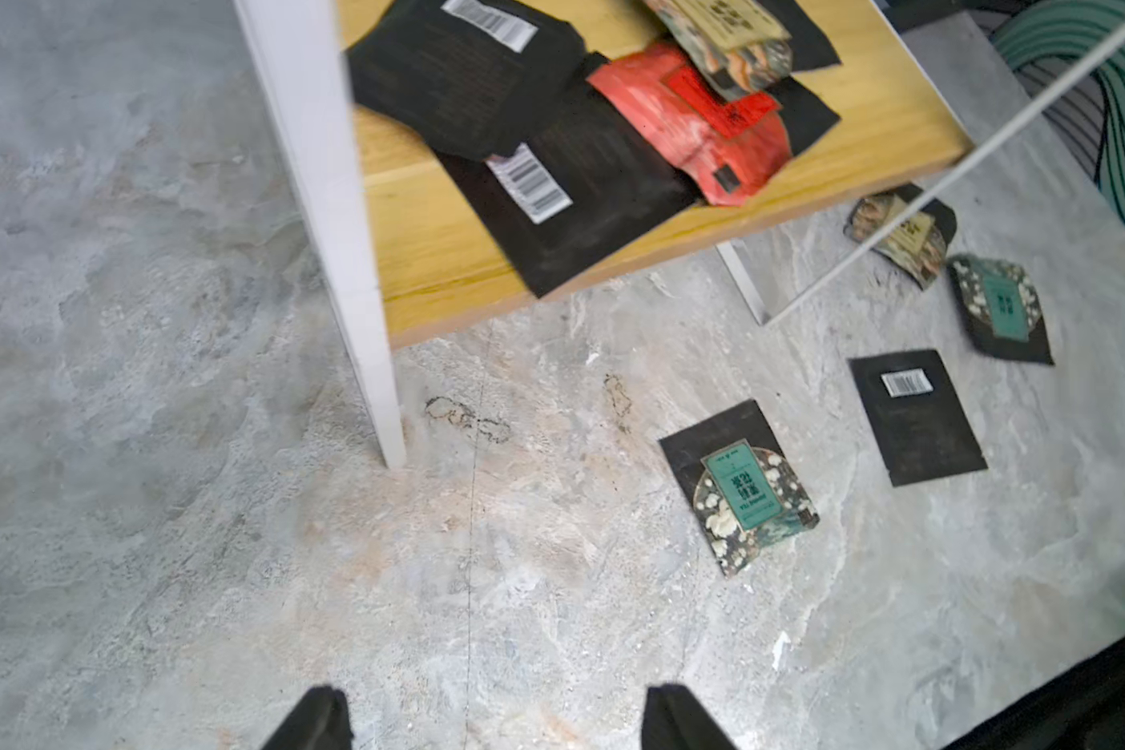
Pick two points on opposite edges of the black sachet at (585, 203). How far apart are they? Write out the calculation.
Actual span ~ 5.4 cm
Edges: (542, 130), (615, 252)
Apparent span = sqrt((615 - 542)**2 + (252 - 130)**2) = 142 px
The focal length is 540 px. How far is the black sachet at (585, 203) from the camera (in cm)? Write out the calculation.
Depth = focal length * actual span / apparent span = 540 * 5.4 / 142 = 20.5 cm
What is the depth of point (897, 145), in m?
0.240
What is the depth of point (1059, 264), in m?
0.460
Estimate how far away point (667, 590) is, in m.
0.327
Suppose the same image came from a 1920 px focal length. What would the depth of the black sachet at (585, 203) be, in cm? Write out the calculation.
Depth = focal length * actual span / apparent span = 1920 * 5.4 / 142 = 73.0 cm
